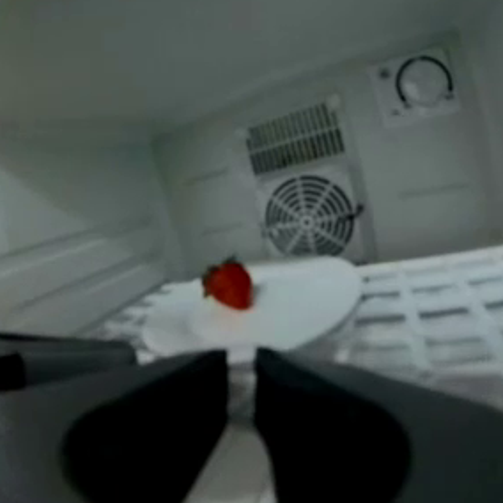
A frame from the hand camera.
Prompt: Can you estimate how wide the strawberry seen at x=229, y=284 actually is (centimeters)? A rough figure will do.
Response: 3

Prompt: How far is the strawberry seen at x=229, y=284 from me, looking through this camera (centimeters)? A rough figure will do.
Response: 18

